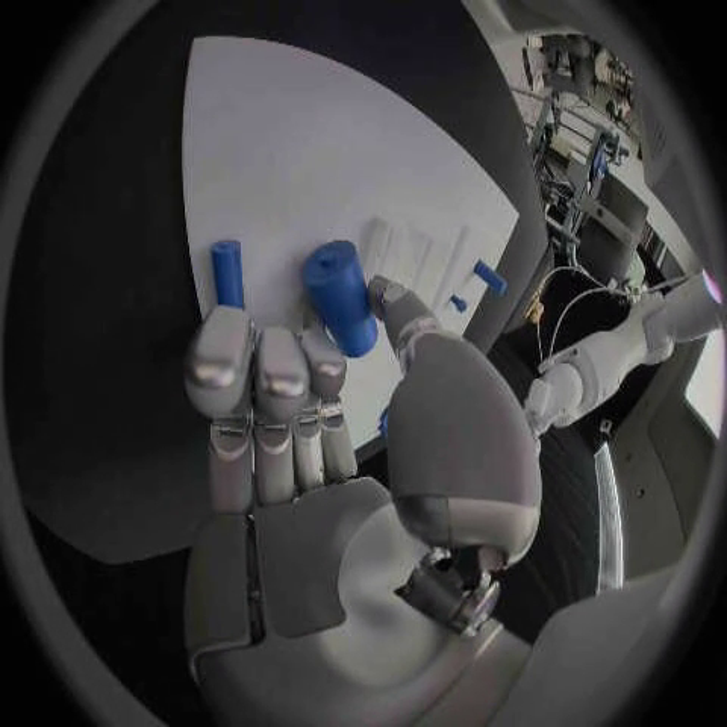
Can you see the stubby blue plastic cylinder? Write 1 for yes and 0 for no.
1
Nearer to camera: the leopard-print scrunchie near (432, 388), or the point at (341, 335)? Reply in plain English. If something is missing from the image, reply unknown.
unknown
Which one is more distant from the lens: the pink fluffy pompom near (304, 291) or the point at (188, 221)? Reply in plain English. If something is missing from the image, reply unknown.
unknown
